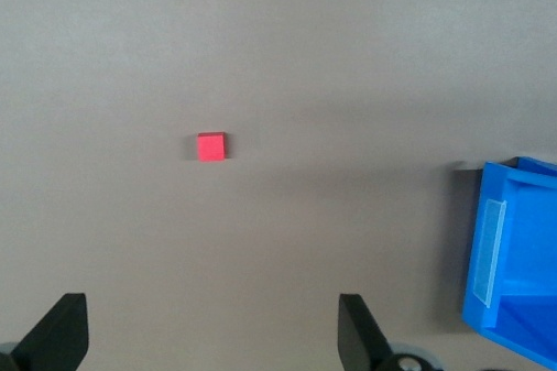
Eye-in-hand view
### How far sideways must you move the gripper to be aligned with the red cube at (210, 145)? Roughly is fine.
left: 0.03 metres

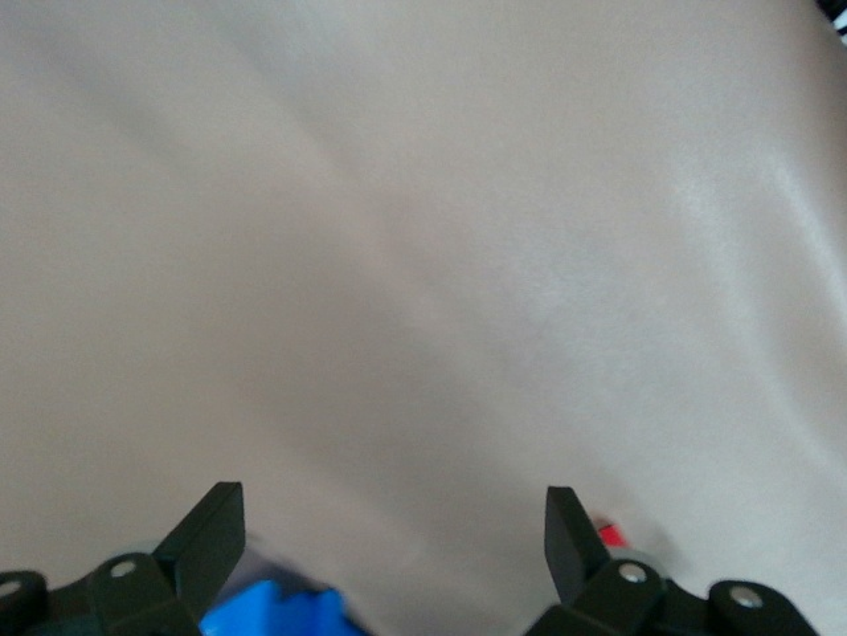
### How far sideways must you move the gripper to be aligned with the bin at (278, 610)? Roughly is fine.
left: 0.10 metres

